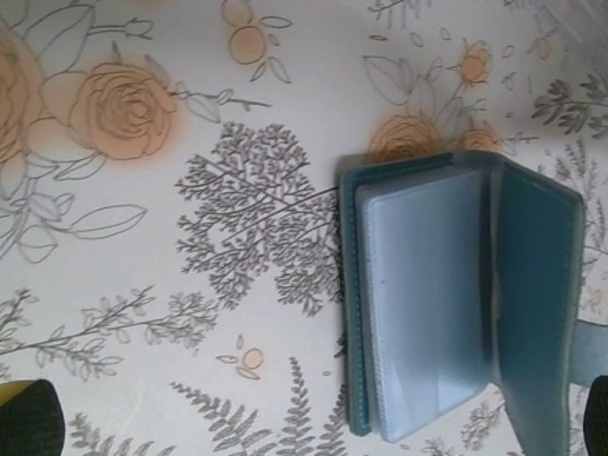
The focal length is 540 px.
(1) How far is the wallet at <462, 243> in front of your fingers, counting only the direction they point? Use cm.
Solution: approximately 10.6 cm
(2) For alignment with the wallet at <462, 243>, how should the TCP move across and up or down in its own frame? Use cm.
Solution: 5.4 cm to the right, 2.8 cm down
